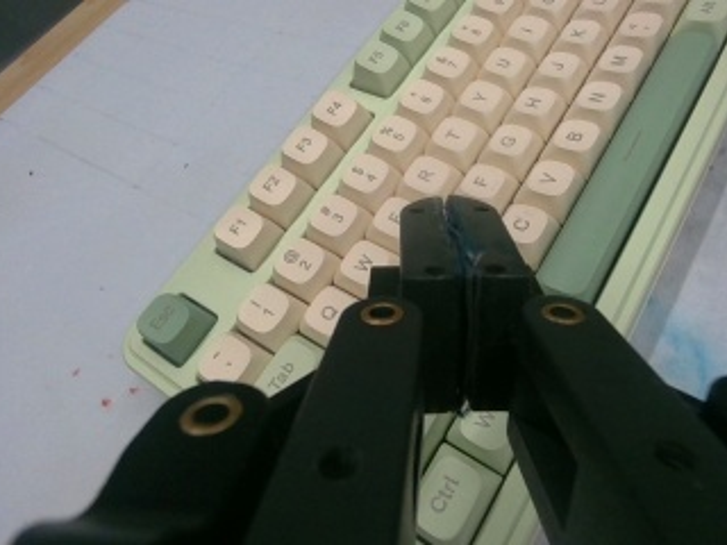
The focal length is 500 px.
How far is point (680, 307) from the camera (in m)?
0.157
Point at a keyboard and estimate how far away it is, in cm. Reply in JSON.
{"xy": [544, 107], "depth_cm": 17.0}
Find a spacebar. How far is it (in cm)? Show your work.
Location: (580, 257)
Endpoints: (607, 149), (657, 174)
Span in the image = √((657 − 607)² + (174 − 149)²) = 56 px
Physical span ≈ 1.7 cm
Depth = focal length × physical span / span in the image = 500 × 1.7 / 56 = 15.2 cm
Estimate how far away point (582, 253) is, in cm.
14.4
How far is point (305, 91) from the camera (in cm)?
25.4
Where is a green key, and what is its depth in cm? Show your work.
Location: (176, 323)
Endpoints: (150, 306), (198, 344)
Span in the image = √((198 − 150)² + (344 − 306)²) = 61 px
Physical span ≈ 1.9 cm
Depth = focal length × physical span / span in the image = 500 × 1.9 / 61 = 15.6 cm
